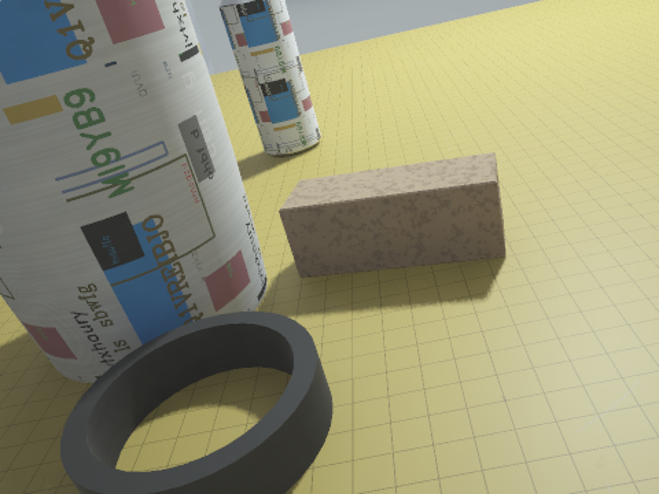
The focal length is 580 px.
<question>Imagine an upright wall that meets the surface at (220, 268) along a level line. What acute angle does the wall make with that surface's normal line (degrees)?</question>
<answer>86°</answer>
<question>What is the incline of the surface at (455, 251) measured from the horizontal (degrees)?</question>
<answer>90°</answer>
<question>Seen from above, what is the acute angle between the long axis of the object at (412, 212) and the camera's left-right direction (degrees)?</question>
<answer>13°</answer>
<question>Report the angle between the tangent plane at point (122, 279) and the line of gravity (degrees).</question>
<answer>3°</answer>
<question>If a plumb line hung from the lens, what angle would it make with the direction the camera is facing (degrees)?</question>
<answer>64°</answer>
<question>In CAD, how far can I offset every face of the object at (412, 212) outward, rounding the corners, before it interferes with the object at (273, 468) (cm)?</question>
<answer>6.3 centimetres</answer>
